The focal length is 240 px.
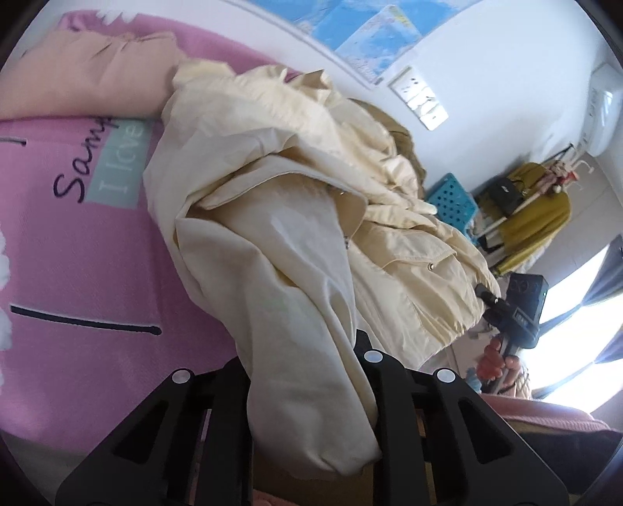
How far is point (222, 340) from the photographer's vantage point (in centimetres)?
15.1

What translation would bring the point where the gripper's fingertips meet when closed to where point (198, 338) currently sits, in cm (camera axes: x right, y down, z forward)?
(-7.6, 2.4, 0.9)

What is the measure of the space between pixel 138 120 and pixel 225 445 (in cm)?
28.2

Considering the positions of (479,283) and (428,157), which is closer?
(479,283)

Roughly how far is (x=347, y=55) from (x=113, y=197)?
510 millimetres

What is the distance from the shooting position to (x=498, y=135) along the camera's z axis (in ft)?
2.280

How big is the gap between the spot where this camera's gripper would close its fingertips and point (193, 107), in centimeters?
17.8

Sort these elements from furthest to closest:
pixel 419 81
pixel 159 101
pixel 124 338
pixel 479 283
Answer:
pixel 419 81 > pixel 479 283 > pixel 159 101 > pixel 124 338

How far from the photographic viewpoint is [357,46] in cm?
36.9

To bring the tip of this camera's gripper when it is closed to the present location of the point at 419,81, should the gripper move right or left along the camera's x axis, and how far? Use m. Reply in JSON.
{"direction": "right", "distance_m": 0.278}

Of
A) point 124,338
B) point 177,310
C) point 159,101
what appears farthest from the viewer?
point 159,101

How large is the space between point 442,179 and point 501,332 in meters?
0.828

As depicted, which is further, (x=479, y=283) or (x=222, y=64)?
(x=479, y=283)

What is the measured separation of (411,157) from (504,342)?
1.616ft

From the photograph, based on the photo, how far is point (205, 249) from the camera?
0.085 m

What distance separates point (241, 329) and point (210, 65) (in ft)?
0.879

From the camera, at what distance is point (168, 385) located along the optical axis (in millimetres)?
61

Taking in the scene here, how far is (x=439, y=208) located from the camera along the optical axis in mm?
917

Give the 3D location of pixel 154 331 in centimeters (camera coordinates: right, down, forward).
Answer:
(-9.9, 5.1, 12.0)

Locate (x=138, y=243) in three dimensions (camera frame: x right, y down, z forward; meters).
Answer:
(-0.124, -0.005, 0.138)

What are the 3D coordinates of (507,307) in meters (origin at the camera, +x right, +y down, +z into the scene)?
(0.287, 0.084, 0.260)

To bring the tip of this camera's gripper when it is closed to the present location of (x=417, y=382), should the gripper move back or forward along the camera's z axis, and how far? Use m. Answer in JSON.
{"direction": "back", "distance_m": 0.059}

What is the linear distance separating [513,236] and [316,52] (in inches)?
46.39

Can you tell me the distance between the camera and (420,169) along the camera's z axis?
594 mm

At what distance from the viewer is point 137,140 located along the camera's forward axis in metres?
0.168

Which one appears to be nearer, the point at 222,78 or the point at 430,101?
the point at 222,78

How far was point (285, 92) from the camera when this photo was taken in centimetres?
23.1
